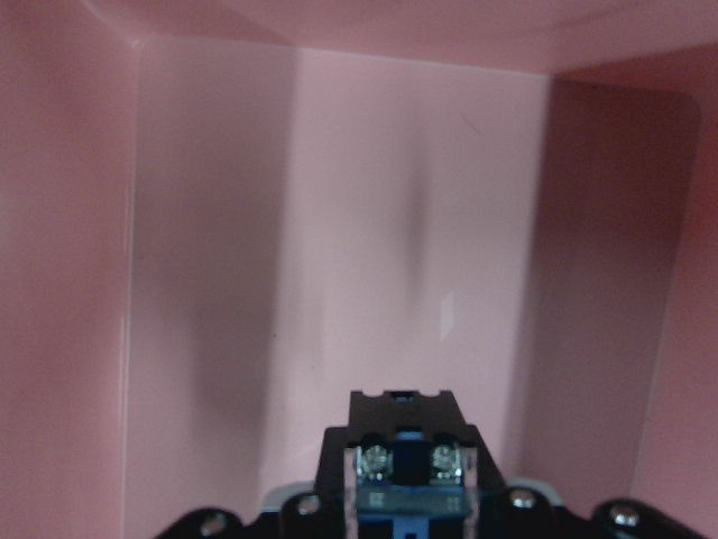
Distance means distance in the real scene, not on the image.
point column 27, row 106 → point column 374, row 21 length: 10 centimeters
point column 332, row 38 → point column 203, row 509 length: 15 centimeters
point column 128, row 213 → point column 601, row 313 length: 19 centimeters
depth reading for point column 601, row 313: 21 centimeters
camera-to-point column 128, row 213 distance: 20 centimeters
depth at point column 332, row 38: 18 centimeters
